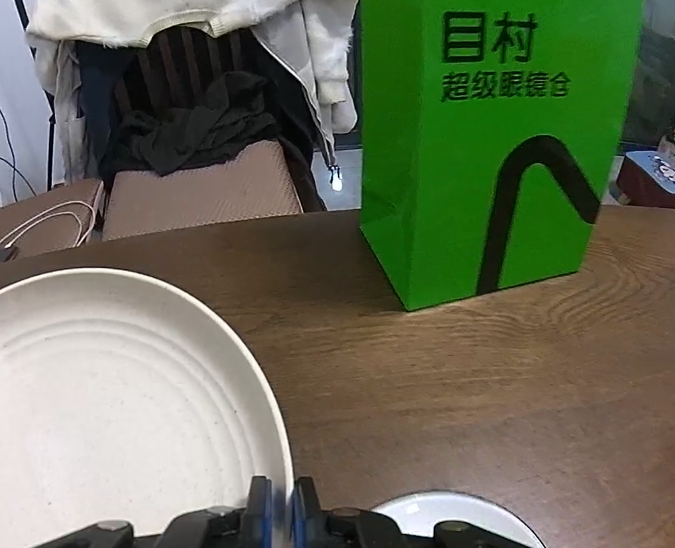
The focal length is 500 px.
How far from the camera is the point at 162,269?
401 millimetres

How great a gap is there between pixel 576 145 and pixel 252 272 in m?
0.265

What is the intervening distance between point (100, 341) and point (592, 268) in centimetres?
39.7

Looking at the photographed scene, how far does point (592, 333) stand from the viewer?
35.6cm

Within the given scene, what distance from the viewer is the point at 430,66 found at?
0.816ft

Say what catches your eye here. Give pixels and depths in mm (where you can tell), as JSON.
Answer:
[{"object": "green paper bag", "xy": [493, 137], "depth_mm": 289}, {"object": "white dish", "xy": [474, 516]}]

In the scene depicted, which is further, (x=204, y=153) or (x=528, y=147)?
(x=204, y=153)

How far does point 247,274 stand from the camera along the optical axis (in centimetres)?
39.5

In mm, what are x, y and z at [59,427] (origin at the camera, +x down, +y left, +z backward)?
(56, 106, -163)

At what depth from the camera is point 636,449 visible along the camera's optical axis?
284mm

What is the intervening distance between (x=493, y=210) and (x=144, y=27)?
879 mm

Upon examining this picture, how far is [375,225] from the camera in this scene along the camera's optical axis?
1.293ft

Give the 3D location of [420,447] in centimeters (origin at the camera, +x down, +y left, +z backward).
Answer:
(10.4, -5.2, -28.8)

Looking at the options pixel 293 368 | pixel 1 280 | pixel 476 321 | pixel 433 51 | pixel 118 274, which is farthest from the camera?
pixel 1 280

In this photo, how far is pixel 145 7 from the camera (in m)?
0.865

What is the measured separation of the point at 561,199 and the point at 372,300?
0.163 meters

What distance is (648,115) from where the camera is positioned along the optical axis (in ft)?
6.840

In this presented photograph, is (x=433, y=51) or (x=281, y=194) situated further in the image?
(x=281, y=194)
